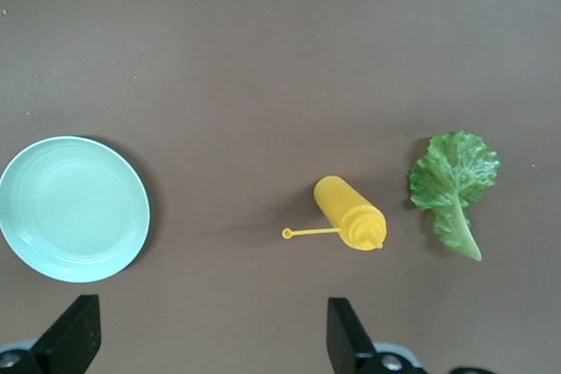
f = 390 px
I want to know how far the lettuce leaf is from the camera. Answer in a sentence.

Along the camera's viewing axis, the lettuce leaf is 0.504 m out.

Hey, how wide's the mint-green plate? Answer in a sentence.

Side to side, the width of the mint-green plate is about 0.198 m.

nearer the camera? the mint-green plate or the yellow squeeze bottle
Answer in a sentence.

Looking at the mint-green plate and the yellow squeeze bottle, what sits nearer the lens is the yellow squeeze bottle.

